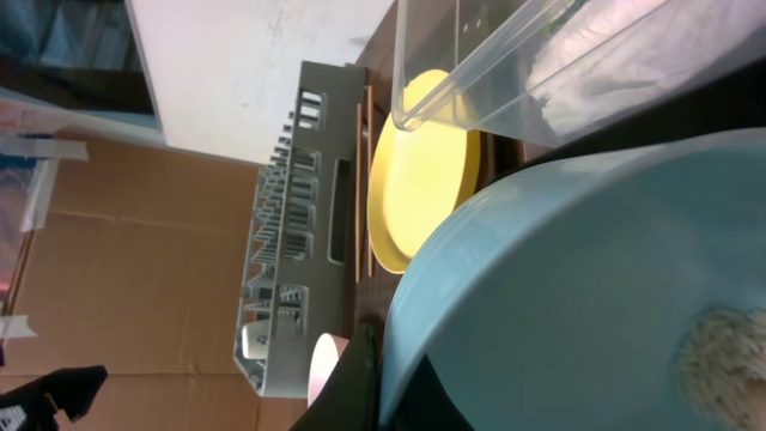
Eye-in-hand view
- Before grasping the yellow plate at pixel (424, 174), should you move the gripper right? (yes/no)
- Yes.
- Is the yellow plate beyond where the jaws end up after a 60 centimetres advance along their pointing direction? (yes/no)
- No.
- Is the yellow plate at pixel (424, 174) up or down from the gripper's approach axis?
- Down.
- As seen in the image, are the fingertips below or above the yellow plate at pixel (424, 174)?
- Below.
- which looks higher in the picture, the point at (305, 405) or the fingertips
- The fingertips.
